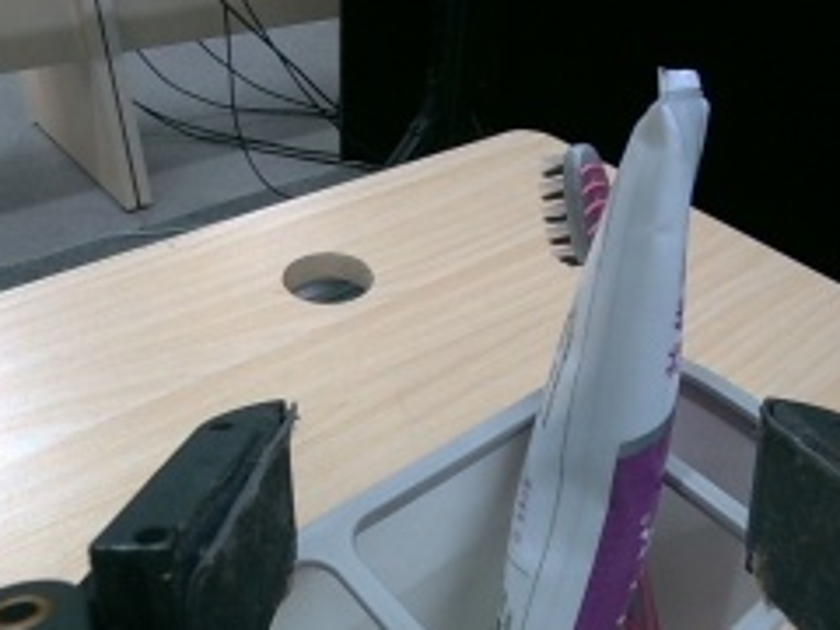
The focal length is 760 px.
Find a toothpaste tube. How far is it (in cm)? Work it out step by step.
Pixel: (603, 428)
Edges: (543, 392), (670, 418)
Size in the image = sqrt((670 - 543)^2 + (418 - 392)^2) = 130 px
Physical size: about 2.9 cm
Distance from the camera = focal length * physical size / size in the image = 760 * 2.9 / 130 = 17.0 cm
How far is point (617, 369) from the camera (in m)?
0.155
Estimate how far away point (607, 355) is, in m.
0.155
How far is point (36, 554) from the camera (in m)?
0.272
